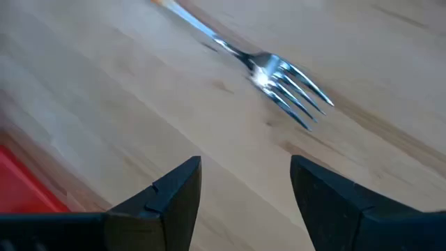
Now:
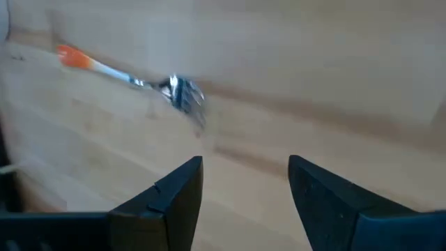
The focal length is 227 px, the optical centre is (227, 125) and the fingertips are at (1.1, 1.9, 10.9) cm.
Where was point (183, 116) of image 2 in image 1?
[260, 98]
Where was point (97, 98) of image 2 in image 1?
[149, 38]
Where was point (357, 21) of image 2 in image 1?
out of view
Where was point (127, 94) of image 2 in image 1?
[196, 49]
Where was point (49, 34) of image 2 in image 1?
out of view
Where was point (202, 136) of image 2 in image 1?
[275, 126]
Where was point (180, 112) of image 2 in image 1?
[260, 93]
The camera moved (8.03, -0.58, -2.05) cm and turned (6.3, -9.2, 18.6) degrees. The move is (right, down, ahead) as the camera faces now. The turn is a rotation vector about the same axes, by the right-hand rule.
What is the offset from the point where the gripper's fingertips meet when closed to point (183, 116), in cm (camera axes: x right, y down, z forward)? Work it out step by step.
Match in image 1: (260, 98)
Lens distortion: small
Without the rotation = (260, 98) rotated by (-6.3, 9.2, -18.6) degrees = (291, 107)
Shift in x = 291 - 183 = 108 px
Pixels from centre = 291 - 227 = 64 px
Depth = (focal length · move right - pixels from centre · move ahead) / shift = (227 · 8.03 - 64 · (-2.05)) / 108 = (1822.81 - (-131.2)) / 108 = 1954.01 / 108 = 18.1 cm
Right of the camera = (x - centre x) · depth / focal length = (183 - 227) · 18.1 / 227 = -3.5 cm
Down from the camera = (y - centre y) · depth / focal length = (116 - 125) · 18.1 / 227 = -0.7 cm
From the fingertips = (right, down, depth) - fingertips = (-3.5, -0.7, 18.1) - (1.1, 1.9, 10.9) = (-4.6, -2.6, 7.2) cm
Would closing now pinch that exact spot? no
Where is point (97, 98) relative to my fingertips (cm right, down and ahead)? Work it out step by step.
Match in image 1: (149, 38)
Lens distortion: small
Without the rotation = (149, 38) rotated by (-6.3, 9.2, -18.6) degrees = (171, 90)
Shift in x = 171 - 97 = 74 px
Pixels from centre = 171 - 227 = -56 px
Depth = (focal length · move right - pixels from centre · move ahead) / shift = (227 · 8.03 - (-56) · (-2.05)) / 74 = (1822.81 - 114.8) / 74 = 1708.01 / 74 = 23.1 cm
Right of the camera = (x - centre x) · depth / focal length = (97 - 227) · 23.1 / 227 = -13.2 cm
Down from the camera = (y - centre y) · depth / focal length = (98 - 125) · 23.1 / 227 = -2.7 cm
From the fingertips = (right, down, depth) - fingertips = (-13.2, -2.7, 23.1) - (1.1, 1.9, 10.9) = (-14.3, -4.6, 12.2) cm
Would closing now pinch that exact spot? no
